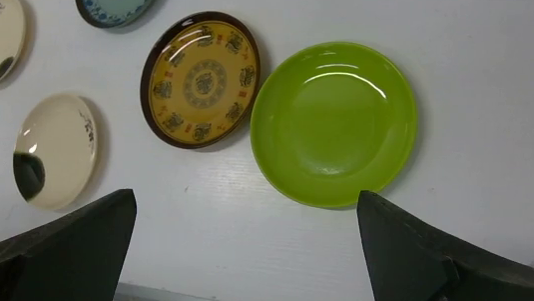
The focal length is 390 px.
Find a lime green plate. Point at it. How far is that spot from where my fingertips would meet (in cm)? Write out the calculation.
Where the fingertips would meet: pixel (244, 200), depth: about 14.9 cm
Lime green plate: pixel (333, 122), depth: about 36.1 cm
Ahead = object depth - fingertip depth = 36.1 - 14.9 = 21.2 cm
Right of the fingertips: about 7.4 cm
Down from the fingertips: about -4.5 cm
Total distance = sqrt(ahead^2 + right^2 + down^2) = sqrt(21.2^2 + 7.4^2 + (-4.5)^2) = 22.9 cm
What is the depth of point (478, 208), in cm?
30.6
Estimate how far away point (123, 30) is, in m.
0.494
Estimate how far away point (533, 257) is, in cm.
28.7
